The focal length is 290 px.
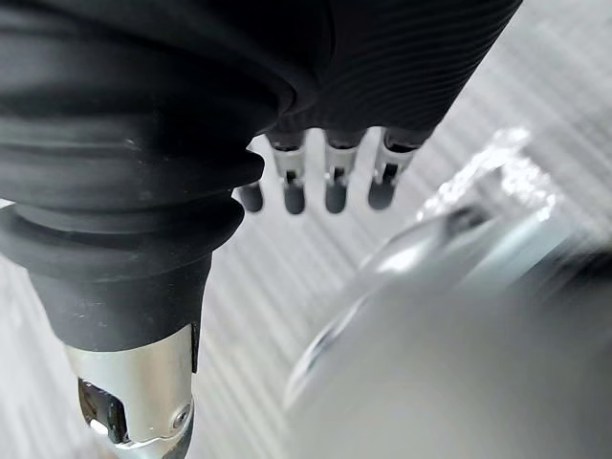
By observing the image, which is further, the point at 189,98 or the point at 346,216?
the point at 346,216

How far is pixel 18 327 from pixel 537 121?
1401mm

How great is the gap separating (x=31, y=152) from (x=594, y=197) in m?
0.721

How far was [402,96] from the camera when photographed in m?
0.080

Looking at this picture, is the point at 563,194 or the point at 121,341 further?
the point at 563,194

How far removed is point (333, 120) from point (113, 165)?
0.209ft

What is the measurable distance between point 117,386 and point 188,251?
46 mm

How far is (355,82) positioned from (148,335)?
0.277 ft

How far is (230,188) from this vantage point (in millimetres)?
75

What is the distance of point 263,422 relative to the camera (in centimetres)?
64.8

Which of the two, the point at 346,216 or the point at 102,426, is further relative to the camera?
the point at 346,216

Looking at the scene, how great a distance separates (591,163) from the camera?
19.72 inches

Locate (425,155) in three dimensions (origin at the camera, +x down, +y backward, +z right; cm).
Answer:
(-17.4, -58.7, 25.7)

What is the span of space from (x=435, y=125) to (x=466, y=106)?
58.2cm

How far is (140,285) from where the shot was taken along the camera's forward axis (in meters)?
0.069

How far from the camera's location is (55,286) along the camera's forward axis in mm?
67

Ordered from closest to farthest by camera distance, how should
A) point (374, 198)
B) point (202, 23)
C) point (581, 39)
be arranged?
point (202, 23), point (374, 198), point (581, 39)

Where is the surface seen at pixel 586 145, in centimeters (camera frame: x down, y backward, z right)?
(-16.9, -50.3, 50.7)

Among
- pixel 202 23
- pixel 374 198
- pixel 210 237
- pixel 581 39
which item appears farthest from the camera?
pixel 581 39

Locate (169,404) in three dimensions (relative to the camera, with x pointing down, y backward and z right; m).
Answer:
(0.050, -0.089, -0.039)

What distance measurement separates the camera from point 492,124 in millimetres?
550

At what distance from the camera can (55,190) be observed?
0.174 feet

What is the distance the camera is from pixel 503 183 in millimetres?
545
